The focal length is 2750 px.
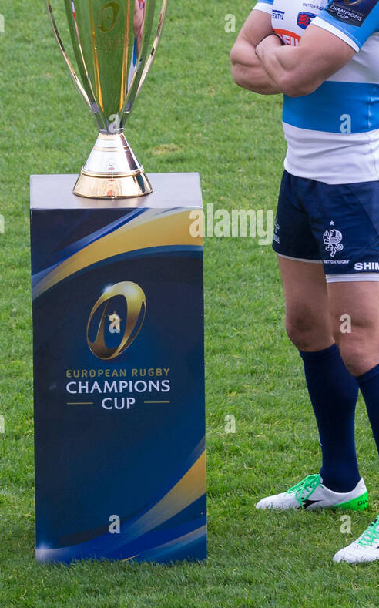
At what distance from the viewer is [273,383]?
1157cm

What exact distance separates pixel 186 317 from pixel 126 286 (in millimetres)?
216

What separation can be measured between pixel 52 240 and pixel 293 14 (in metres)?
1.04

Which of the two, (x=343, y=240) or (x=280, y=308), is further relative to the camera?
(x=280, y=308)

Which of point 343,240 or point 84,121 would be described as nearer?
point 343,240

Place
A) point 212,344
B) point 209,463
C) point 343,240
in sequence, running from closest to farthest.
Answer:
1. point 343,240
2. point 209,463
3. point 212,344

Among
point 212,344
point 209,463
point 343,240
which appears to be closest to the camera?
point 343,240

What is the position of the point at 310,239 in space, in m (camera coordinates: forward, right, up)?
(8.91, 0.39, 0.21)

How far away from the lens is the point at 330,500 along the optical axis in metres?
9.56

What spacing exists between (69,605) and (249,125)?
9.59m

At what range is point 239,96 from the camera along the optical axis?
1877 centimetres

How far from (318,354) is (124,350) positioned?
0.99m

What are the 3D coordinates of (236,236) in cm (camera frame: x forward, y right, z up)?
(1473, 25, 36)

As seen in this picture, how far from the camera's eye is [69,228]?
8465 millimetres

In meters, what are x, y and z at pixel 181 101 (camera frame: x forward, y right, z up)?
(18.51, -0.05, 1.37)

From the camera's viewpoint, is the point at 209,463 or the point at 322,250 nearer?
the point at 322,250

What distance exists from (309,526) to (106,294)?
51.0 inches

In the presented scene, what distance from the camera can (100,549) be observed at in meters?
8.90

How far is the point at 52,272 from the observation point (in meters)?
8.52

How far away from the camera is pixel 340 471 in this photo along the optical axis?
9504 millimetres

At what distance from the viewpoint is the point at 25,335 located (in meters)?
12.5

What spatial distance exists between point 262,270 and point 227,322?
113 centimetres

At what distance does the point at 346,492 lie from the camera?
9.54 metres
